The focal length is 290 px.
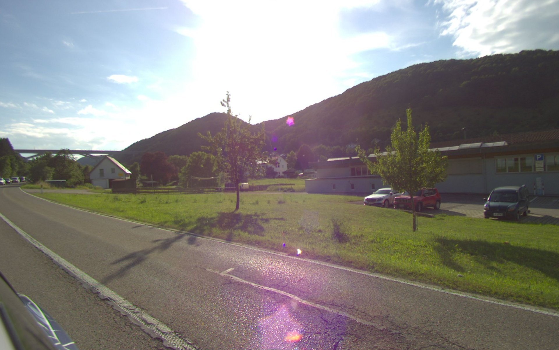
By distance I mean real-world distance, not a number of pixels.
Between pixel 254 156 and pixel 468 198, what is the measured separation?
2262 centimetres

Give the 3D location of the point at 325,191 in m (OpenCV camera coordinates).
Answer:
(7.73, 2.55, 44.29)

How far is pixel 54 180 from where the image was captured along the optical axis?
63.3 m

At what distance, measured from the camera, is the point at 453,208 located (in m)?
22.9

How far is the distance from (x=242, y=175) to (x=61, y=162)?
63.1 meters

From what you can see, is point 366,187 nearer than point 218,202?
No

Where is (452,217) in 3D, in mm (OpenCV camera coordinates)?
(10755, 2588, 17682)

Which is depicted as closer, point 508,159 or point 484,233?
point 484,233

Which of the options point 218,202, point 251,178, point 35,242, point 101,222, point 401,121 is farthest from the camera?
point 218,202

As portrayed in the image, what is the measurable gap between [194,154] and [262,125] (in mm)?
54842

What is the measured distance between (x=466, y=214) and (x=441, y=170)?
1190 cm

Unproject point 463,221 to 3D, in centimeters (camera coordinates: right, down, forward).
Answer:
(1070, 263, 1647)

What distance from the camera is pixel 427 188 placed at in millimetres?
10785

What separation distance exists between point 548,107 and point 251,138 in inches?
1082

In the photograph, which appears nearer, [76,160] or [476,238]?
[476,238]

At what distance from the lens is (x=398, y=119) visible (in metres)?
11.0

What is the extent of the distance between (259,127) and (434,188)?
976 cm

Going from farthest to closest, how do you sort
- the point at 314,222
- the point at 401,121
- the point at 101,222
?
1. the point at 314,222
2. the point at 401,121
3. the point at 101,222

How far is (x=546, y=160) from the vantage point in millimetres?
26160

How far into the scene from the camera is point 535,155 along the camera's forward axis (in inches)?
1048

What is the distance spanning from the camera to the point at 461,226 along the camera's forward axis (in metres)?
14.8

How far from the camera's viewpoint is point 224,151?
61.6 ft

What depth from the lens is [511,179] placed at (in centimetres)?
2857
